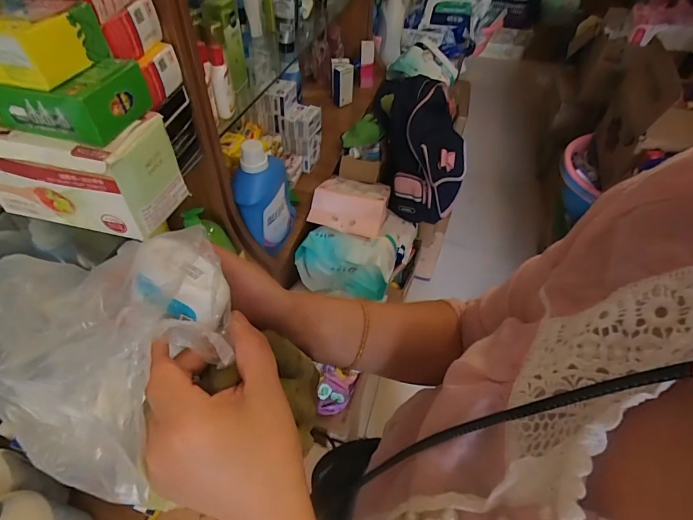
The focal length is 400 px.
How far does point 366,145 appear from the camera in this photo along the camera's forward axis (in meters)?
1.28

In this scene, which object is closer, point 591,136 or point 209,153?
point 209,153

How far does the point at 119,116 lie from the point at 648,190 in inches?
20.51

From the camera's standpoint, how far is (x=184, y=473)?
19.2 centimetres

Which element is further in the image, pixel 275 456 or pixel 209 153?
pixel 209 153

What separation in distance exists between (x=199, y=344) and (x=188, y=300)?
0.03 meters

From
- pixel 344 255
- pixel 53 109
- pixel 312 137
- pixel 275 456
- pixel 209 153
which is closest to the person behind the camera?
pixel 275 456

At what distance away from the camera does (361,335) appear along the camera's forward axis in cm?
33.5

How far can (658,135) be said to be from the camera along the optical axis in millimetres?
1583

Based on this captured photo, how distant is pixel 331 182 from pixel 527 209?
4.400 feet

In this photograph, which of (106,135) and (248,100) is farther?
(248,100)

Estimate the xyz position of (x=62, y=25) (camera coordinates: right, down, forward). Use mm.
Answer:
(-306, -252, 430)

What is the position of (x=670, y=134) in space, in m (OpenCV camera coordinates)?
(1.263, -0.489, 1.557)

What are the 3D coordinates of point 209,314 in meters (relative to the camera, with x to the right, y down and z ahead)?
(-0.079, 0.032, 0.231)

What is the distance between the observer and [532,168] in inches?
83.37

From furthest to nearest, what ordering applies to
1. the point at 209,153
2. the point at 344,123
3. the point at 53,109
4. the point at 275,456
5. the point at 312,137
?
the point at 344,123 > the point at 312,137 > the point at 209,153 > the point at 53,109 > the point at 275,456

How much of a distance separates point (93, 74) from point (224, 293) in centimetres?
40.9

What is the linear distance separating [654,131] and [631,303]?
1829mm

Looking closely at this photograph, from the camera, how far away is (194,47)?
63.8 centimetres

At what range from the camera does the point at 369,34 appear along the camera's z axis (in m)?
1.61

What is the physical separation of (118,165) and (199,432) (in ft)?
1.32

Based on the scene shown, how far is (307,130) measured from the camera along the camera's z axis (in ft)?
3.93

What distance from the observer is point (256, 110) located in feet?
3.89
